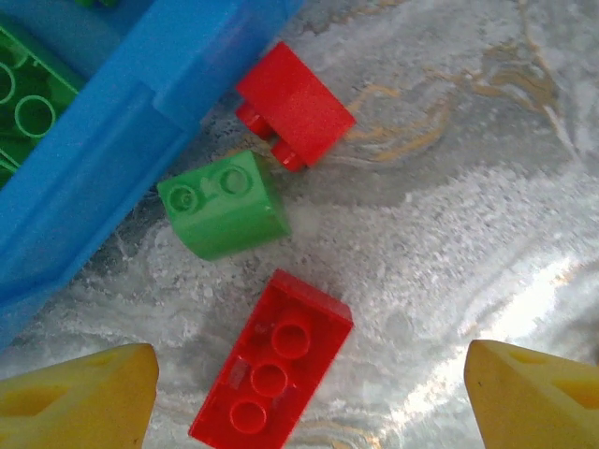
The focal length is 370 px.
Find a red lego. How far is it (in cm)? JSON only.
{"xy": [271, 373], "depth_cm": 12.5}
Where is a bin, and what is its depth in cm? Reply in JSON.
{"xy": [94, 179], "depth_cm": 9.1}
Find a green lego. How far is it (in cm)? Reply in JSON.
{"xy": [225, 205], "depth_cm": 11.2}
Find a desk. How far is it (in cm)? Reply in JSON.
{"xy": [449, 214], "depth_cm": 13.8}
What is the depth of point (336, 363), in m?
0.146
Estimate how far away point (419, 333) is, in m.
0.144
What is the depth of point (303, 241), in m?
0.141
